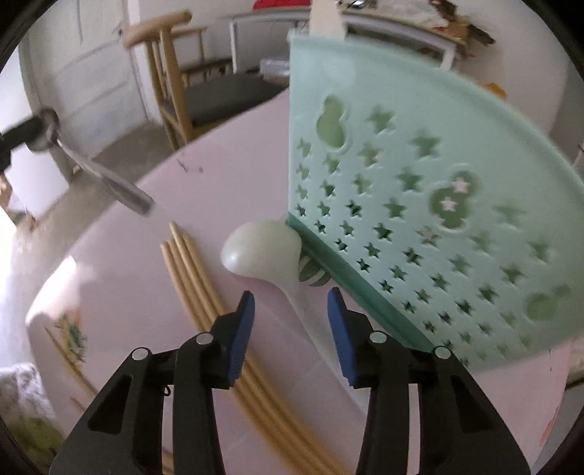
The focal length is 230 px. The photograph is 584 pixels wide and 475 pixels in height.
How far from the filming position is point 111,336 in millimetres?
129

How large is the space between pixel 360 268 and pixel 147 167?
4.249ft

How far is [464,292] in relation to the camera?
0.220ft

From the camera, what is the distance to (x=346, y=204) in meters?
0.100

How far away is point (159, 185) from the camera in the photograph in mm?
225

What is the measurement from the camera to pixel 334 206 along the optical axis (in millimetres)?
109

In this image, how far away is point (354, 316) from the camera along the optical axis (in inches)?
3.55

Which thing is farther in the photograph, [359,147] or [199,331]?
[199,331]

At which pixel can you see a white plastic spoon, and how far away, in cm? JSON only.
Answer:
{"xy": [263, 252], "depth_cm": 14.3}

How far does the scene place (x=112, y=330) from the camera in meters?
0.132

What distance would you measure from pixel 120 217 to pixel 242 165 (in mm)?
154

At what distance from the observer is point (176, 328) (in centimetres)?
14.1

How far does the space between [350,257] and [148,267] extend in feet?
0.534

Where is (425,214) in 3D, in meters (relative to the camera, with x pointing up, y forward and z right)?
(0.009, 0.068, 0.047)

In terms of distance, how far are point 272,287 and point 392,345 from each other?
106 mm

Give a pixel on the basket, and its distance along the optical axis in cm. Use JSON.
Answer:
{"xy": [420, 183], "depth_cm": 6.3}

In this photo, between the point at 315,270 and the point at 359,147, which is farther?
the point at 315,270

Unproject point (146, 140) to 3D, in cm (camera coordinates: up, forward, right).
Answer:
(69.3, 120.1, -97.9)
